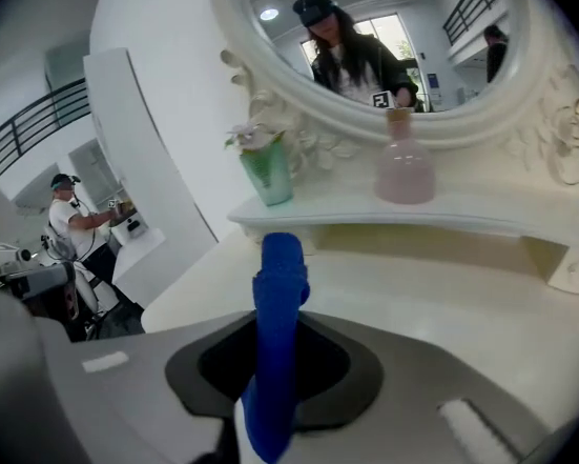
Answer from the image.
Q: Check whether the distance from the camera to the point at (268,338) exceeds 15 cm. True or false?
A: false
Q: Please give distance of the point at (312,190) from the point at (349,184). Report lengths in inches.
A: roughly 2.5 in
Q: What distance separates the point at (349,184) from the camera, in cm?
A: Its depth is about 25.0 cm.
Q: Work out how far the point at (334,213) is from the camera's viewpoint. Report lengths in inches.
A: 7.7 in.
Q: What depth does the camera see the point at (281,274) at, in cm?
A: About 8.9 cm from the camera.
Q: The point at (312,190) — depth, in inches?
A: The depth is 10.7 in.
